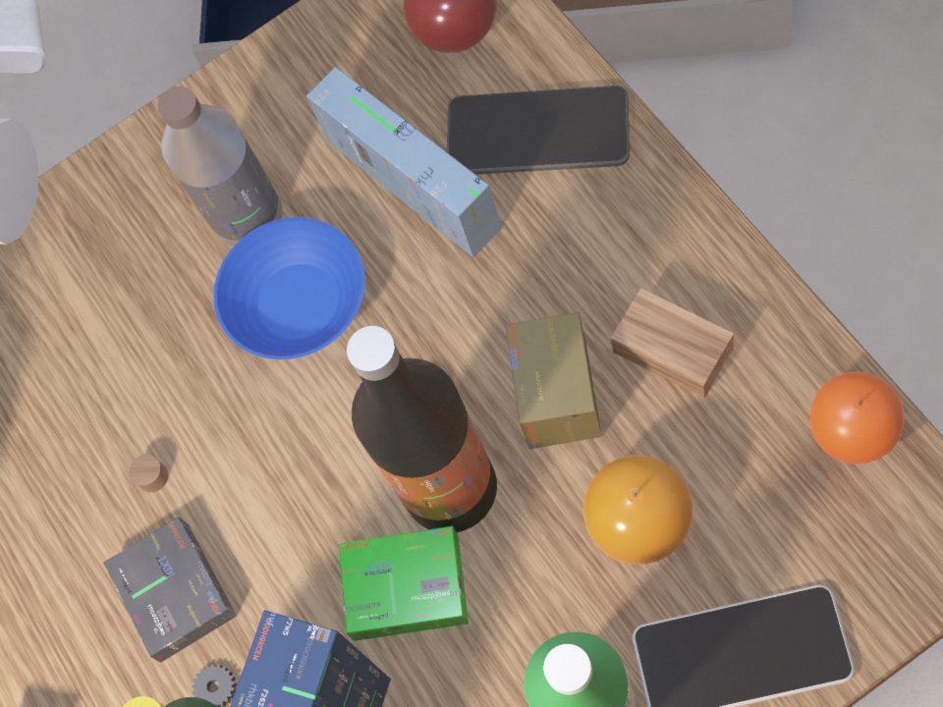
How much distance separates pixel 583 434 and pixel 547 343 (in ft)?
0.26

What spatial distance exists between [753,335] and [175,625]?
0.51 metres

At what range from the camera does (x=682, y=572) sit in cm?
122.0

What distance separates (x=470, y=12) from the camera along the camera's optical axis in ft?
4.46

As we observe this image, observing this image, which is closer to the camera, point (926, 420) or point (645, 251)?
point (926, 420)

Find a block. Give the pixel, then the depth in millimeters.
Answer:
(672,343), 1256 millimeters

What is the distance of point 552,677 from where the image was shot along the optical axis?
1024 millimetres

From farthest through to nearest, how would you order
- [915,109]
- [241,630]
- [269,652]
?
1. [915,109]
2. [241,630]
3. [269,652]

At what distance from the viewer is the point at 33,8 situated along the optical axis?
3.871 ft

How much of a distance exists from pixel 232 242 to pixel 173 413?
0.16m

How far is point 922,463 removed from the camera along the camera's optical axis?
4.012 feet

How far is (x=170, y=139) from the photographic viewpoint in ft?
4.08

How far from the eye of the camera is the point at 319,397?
1.32m

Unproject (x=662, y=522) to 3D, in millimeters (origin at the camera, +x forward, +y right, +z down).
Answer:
(1167, 139, 123)

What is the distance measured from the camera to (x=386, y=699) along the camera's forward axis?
1.22 metres

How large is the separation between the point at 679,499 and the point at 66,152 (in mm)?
1608

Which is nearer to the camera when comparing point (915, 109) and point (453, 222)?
point (453, 222)

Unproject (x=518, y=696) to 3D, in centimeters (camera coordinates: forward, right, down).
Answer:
(120.5, 3.5, 25.7)

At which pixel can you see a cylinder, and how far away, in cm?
(148,473), 129.5 cm
